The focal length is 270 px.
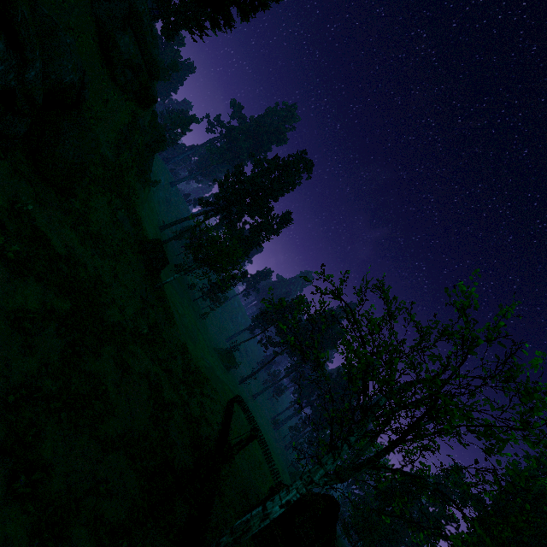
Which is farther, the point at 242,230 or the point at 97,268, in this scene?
the point at 242,230

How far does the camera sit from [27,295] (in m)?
10.4

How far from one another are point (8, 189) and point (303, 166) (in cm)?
6522

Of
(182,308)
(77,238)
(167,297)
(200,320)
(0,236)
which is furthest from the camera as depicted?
(200,320)

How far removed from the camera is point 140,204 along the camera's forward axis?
3597 centimetres

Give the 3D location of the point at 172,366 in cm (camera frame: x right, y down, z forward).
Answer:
(-845, 774, 2283)

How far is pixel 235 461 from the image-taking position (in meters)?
34.7

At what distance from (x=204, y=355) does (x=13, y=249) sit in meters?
40.0

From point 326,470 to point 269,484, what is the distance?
39.5 m

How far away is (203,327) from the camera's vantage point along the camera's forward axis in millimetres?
71438

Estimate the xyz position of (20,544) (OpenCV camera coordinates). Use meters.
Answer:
(-6.12, 6.58, 6.63)

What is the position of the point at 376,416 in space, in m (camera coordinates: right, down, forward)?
(4.62, 6.42, 12.27)

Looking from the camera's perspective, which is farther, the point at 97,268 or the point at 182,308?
the point at 182,308

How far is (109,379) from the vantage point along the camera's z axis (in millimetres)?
12922

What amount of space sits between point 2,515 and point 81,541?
2.53m

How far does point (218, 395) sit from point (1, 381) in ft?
99.3

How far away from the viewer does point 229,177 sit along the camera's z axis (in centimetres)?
6575

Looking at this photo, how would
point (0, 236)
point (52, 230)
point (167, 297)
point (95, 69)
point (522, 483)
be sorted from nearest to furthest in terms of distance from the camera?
point (522, 483) < point (0, 236) < point (52, 230) < point (95, 69) < point (167, 297)

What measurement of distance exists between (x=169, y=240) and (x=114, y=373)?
45.2m

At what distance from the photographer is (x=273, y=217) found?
7038cm

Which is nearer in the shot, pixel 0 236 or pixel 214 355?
pixel 0 236

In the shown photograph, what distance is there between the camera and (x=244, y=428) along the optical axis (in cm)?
4106

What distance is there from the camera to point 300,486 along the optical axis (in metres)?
11.3
